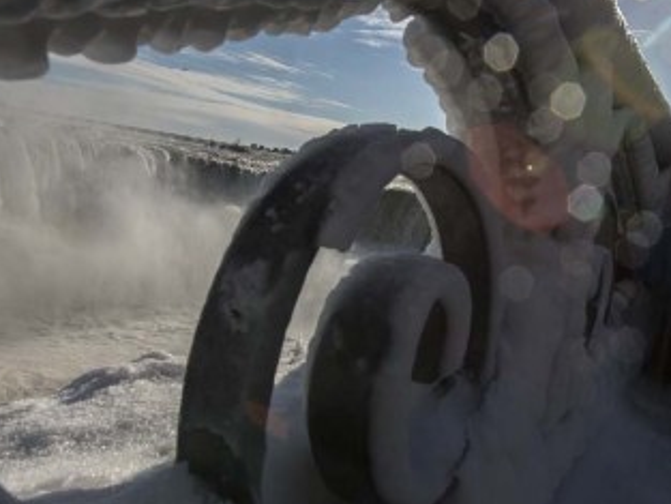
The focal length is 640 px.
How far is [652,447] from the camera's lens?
199 centimetres

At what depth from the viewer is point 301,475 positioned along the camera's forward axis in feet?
4.01

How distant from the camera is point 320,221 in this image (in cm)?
98

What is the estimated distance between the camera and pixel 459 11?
1372mm

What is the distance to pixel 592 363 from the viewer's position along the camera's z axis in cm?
190

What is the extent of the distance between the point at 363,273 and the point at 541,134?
2.40ft

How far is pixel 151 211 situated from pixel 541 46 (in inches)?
555

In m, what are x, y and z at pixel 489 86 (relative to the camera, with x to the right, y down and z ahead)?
(0.39, -0.42, 1.55)

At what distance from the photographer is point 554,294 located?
1669 millimetres

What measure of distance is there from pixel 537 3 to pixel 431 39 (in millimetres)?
259

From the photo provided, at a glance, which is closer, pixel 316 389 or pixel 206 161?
pixel 316 389

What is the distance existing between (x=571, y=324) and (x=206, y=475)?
115 centimetres

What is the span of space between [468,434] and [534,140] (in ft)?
2.50

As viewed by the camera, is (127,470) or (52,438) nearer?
(127,470)

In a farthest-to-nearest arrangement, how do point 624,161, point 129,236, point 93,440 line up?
point 129,236, point 624,161, point 93,440

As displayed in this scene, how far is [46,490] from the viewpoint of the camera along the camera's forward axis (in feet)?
4.20

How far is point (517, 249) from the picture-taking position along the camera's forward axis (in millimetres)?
1643

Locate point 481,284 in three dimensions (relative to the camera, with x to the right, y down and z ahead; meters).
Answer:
(0.33, 0.07, 1.40)

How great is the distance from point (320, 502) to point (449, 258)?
578 mm

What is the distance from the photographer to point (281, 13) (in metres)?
1.04

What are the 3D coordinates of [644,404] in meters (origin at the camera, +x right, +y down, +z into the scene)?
(1.20, 0.59, 2.32)

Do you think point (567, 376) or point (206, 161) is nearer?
point (567, 376)

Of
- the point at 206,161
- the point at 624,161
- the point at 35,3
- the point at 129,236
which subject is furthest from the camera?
the point at 206,161
